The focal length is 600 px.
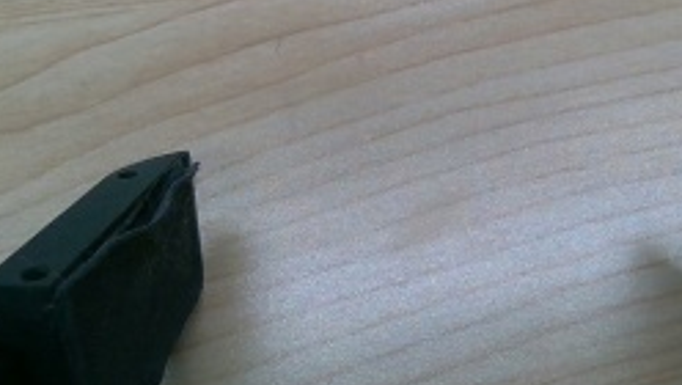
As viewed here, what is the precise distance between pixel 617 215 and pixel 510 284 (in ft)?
0.078

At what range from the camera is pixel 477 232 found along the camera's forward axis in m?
0.104

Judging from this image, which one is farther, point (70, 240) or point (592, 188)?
point (592, 188)

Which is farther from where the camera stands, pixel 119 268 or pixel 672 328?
pixel 672 328

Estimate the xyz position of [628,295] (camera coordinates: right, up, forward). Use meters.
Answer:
(0.049, -0.017, 0.097)

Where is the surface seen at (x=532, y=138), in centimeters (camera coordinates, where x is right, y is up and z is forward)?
(3.6, 1.0, 11.0)

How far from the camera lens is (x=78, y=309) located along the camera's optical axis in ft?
0.212

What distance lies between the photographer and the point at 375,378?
96 mm

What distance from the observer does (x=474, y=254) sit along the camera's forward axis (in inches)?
4.04

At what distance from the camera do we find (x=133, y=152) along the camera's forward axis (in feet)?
0.381

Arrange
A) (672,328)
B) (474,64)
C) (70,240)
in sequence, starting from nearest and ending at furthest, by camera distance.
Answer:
(70,240)
(672,328)
(474,64)

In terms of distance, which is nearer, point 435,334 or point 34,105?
point 435,334

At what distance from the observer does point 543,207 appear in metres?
0.105

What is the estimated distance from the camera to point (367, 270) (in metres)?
0.103

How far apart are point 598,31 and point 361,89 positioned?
51 mm

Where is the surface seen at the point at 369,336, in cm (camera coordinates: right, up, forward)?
(0.5, -2.4, 9.9)

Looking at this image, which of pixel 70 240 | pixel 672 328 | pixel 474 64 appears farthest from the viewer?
pixel 474 64

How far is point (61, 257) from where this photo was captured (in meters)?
0.066

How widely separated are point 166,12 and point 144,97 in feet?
0.069

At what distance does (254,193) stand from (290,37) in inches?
1.39

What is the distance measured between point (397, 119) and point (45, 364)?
0.072 meters

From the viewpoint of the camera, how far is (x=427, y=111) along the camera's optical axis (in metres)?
0.114
